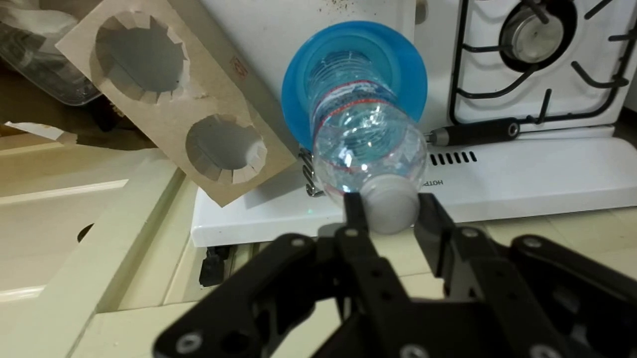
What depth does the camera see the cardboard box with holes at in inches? 15.6 inches
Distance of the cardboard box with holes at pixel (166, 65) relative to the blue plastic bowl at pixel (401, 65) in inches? 10.0 inches
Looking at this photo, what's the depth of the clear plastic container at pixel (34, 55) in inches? 22.2 inches
